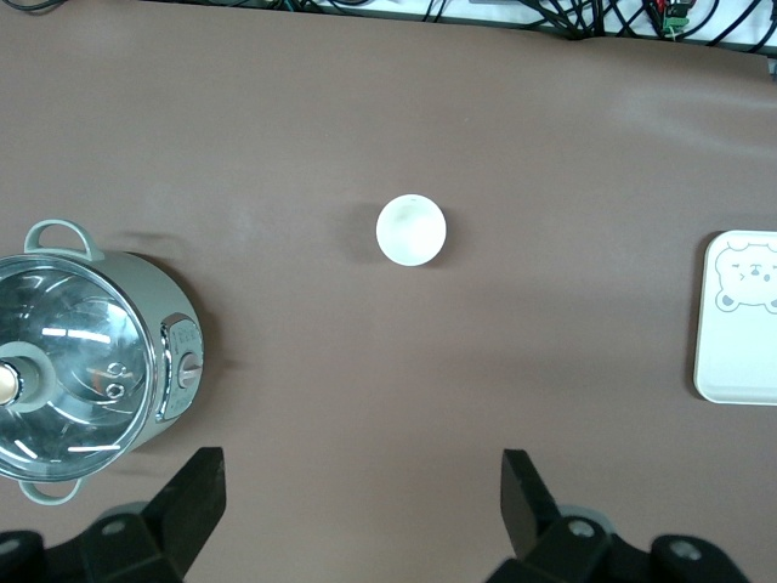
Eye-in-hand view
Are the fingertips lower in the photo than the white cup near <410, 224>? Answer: Yes.
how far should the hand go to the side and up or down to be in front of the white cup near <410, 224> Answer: Jog 3.1 cm to the right and 11.1 cm up.
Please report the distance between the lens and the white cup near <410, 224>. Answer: 53.0 cm or so.
